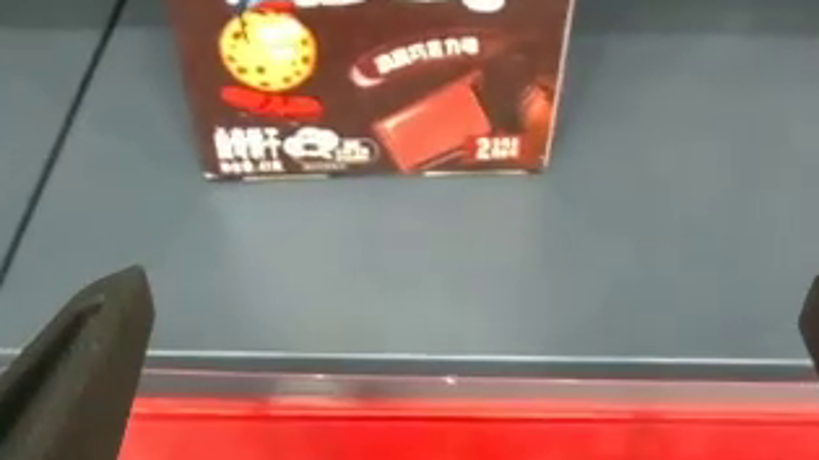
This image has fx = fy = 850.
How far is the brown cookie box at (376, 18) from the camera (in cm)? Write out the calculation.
Actual span ≈ 8.7 cm
Endpoints: (172, 18), (568, 18)
Span in pixels = 568 − 172 = 396 px
Distance = focal length × actual span / span in pixels = 850 × 8.7 / 396 = 18.7 cm
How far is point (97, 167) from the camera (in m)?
0.23
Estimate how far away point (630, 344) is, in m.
0.19
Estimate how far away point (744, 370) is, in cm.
18.7
